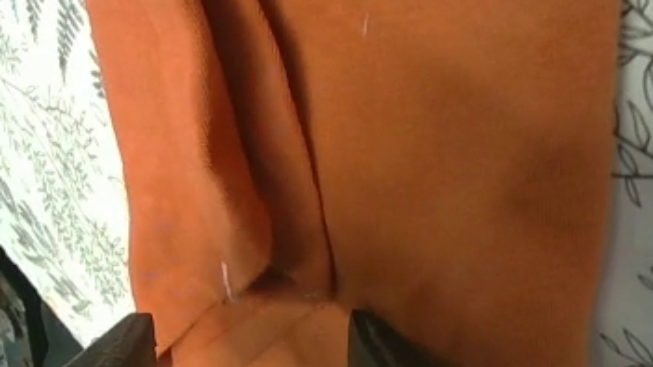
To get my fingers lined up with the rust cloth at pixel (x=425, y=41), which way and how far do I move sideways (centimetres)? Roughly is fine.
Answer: Right by 3 centimetres.
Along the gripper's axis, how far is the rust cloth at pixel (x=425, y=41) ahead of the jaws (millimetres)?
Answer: 12 millimetres.
